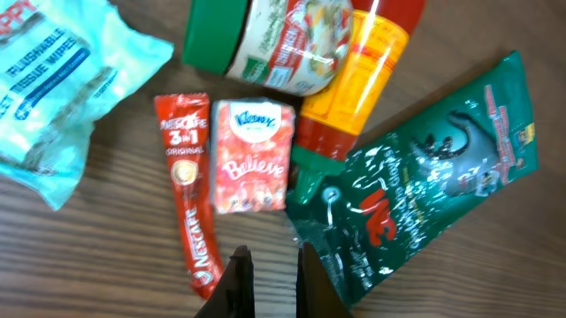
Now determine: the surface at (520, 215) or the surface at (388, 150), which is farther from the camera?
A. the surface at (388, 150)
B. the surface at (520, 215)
B.
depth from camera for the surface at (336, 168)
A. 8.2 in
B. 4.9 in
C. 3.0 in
A.
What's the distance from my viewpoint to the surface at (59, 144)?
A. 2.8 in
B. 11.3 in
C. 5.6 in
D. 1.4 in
C.
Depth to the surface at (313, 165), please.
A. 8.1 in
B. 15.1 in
A.
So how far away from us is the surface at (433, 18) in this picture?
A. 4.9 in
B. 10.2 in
B.
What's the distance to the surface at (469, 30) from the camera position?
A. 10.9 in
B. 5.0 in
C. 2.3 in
A.
